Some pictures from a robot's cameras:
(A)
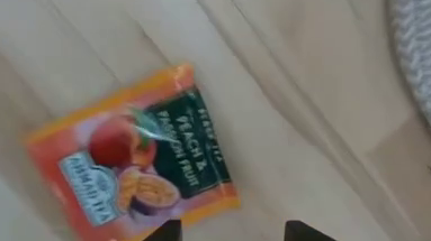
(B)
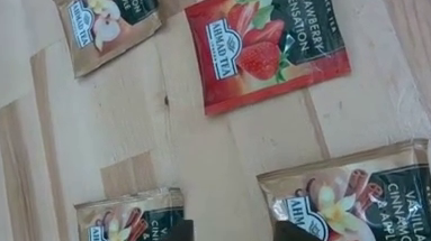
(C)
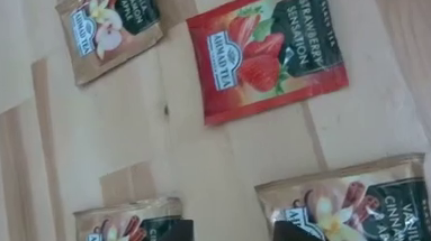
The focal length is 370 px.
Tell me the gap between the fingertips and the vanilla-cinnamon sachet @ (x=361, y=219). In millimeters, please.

around 82 mm

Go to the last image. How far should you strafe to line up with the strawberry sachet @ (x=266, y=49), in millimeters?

right 24 mm

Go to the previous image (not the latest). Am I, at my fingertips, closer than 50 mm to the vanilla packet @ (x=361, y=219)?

no

